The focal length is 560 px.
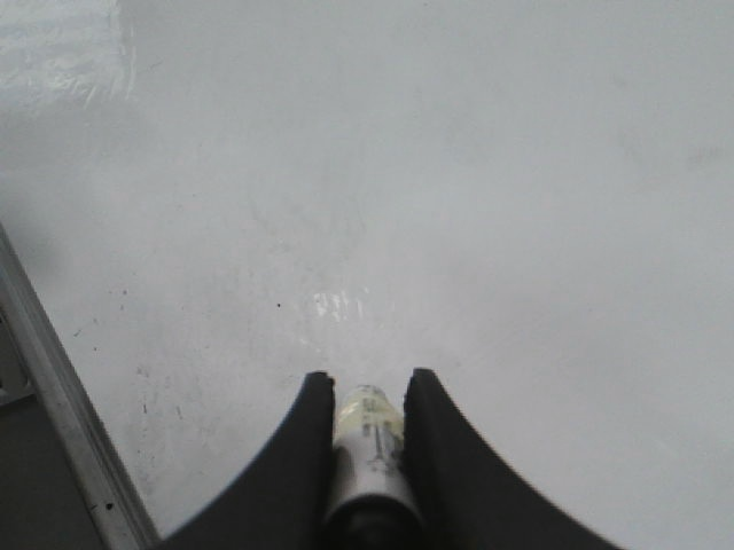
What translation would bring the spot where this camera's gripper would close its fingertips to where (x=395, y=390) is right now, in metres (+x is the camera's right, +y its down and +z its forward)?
(0.008, 0.015, 0.088)

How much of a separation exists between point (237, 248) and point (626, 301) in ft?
0.53

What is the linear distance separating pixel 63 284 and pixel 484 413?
227 mm

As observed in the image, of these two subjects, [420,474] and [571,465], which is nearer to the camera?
[420,474]

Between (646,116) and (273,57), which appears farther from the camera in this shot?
(273,57)

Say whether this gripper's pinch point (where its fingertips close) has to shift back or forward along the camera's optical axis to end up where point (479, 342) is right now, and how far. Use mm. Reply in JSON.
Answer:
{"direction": "forward", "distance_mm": 80}

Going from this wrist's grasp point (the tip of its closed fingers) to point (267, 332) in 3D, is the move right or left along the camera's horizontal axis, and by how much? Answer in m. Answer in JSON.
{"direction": "left", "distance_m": 0.044}

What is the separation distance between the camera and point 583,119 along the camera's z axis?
0.21 meters

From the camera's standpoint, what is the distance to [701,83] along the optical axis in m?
0.19

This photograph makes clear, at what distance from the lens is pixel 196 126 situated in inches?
11.58

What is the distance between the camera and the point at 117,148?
1.032ft

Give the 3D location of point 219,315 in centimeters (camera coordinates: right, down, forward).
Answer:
(-6.7, 2.3, 24.7)

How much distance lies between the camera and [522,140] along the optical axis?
215 mm

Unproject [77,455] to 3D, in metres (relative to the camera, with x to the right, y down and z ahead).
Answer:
(-0.128, 0.084, 0.246)

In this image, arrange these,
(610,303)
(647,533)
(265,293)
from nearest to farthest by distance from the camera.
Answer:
(647,533) < (610,303) < (265,293)

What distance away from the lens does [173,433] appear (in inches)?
9.29

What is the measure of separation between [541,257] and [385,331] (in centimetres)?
6.3

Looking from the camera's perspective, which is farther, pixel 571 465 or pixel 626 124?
pixel 626 124

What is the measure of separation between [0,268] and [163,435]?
0.499ft

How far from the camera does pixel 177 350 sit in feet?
0.82

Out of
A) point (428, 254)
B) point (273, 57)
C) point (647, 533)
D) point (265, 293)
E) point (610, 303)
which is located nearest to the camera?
point (647, 533)

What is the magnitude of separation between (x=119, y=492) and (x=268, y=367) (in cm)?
8.1

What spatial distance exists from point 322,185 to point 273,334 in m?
0.07

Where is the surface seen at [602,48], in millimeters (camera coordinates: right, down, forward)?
(87, -81, 213)

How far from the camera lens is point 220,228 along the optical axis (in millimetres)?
264

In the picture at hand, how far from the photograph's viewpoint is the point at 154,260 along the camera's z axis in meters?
0.27

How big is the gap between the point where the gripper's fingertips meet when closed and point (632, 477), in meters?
0.10
